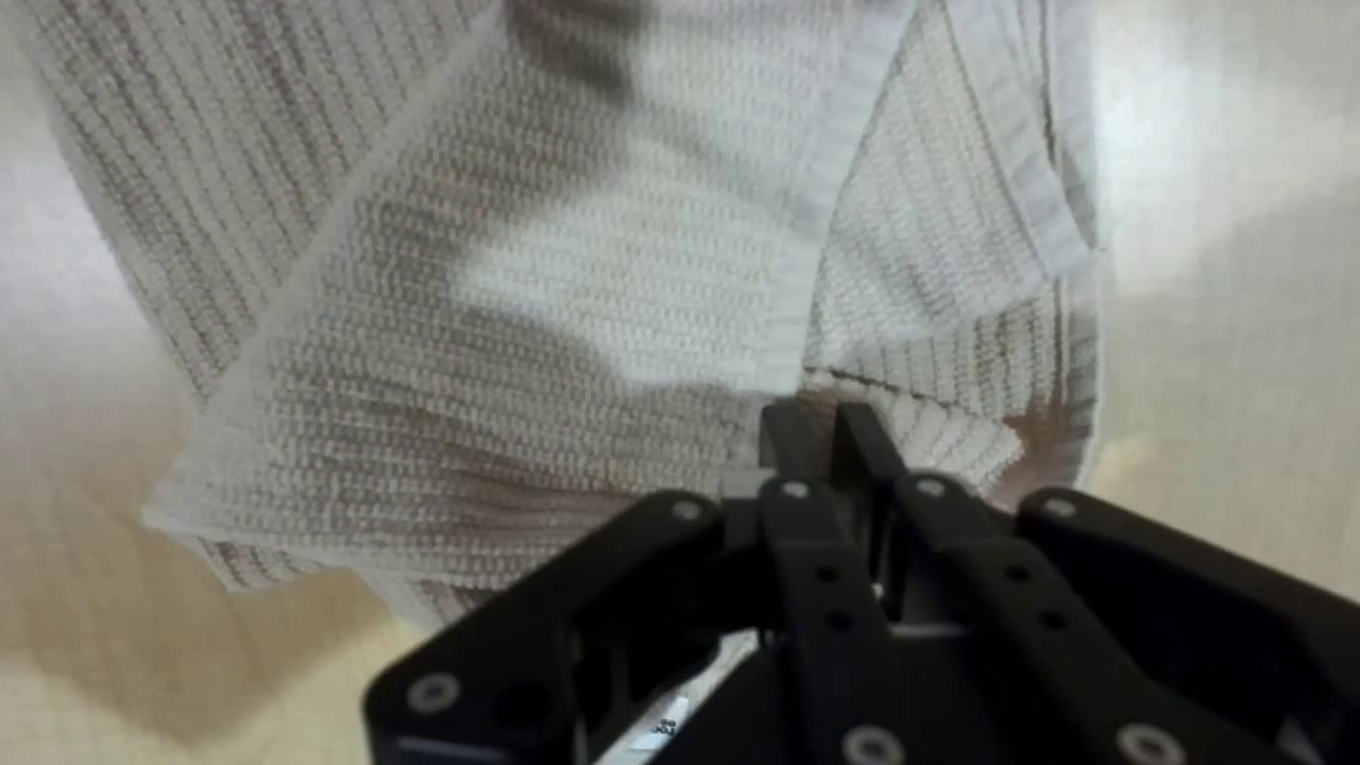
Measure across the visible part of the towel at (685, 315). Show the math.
True span ≈ 23.0 cm
Opposite edges: (145, 315), (1097, 315)
Span in the image = 1097 − 145 = 952 px
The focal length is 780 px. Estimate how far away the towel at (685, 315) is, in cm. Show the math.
Depth = focal length × true span / span in the image = 780 × 23.0 / 952 = 18.8 cm
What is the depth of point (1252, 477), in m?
0.214
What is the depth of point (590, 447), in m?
0.188
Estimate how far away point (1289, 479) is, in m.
0.215
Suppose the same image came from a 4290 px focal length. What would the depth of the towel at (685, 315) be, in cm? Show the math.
Depth = focal length × true span / span in the image = 4290 × 23.0 / 952 = 103.6 cm
